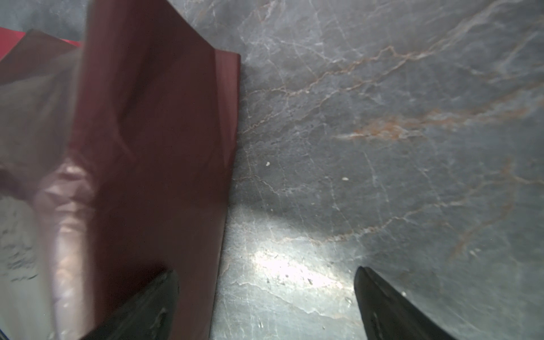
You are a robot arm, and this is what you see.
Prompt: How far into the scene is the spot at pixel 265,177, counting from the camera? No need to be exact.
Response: 12 cm.

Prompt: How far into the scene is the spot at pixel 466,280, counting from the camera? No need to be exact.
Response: 9 cm.

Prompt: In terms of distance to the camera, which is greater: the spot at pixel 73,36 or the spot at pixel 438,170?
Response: The spot at pixel 73,36.

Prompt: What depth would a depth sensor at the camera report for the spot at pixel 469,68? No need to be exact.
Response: 8 cm.

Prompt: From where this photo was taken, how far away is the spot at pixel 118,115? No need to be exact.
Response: 7 cm.

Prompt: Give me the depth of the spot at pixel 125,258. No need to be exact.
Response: 8 cm.

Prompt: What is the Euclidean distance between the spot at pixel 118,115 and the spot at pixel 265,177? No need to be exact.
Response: 8 cm.

